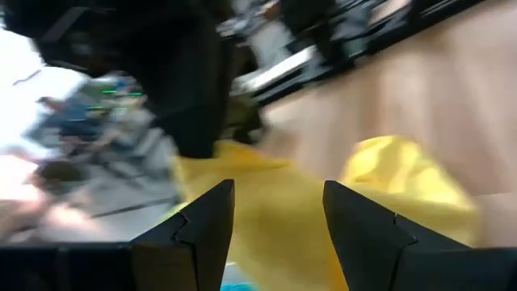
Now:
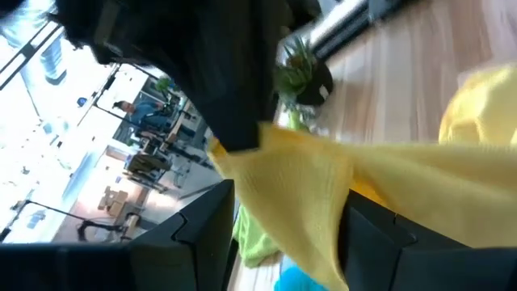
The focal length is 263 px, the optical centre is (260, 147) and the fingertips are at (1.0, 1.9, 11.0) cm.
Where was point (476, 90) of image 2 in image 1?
[367, 154]
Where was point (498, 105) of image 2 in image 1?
[385, 166]
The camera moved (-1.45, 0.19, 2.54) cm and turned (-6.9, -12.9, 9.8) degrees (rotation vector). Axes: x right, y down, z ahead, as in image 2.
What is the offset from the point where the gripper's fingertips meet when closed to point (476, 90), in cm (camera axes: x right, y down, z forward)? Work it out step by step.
Match in image 1: (367, 154)
Lens distortion: small
With the camera's turn undone = (367, 154) rotated by (6.9, 12.9, -9.8) degrees = (442, 95)
Disparity in x = 442 - 476 = -34 px
Pixels from centre = 442 - 260 = 182 px
Depth = (focal length * move right - pixels from centre * move ahead) / disparity = (263 * (-1.45) - 182 * 2.54) / (-34) = (-381.35 - 462.28) / (-34) = -843.63 / (-34) = 24.8 cm
Right of the camera ~ 20.7 cm
Down from the camera ~ -5.5 cm
Offset = (right, down, depth) - fingertips = (20.7, -5.5, 24.8) - (1.0, 1.9, 11.0) = (19.7, -7.4, 13.8) cm
Between the fingers? no
